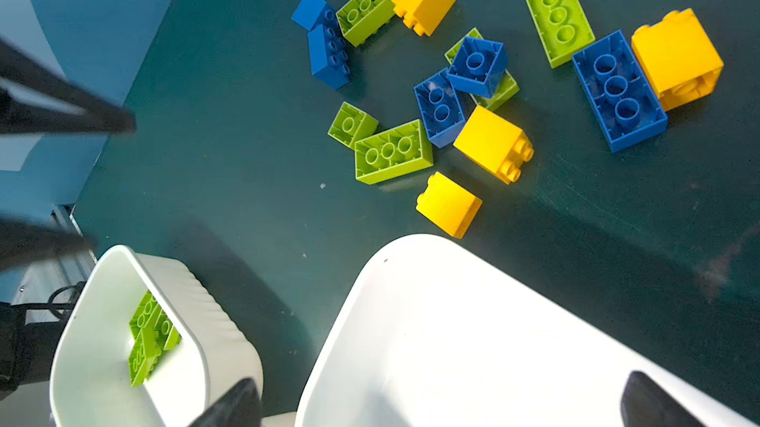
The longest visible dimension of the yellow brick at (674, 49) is 4.9 centimeters.
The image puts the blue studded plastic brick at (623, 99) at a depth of 21.8 centimeters.
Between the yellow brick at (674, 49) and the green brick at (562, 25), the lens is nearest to the yellow brick.
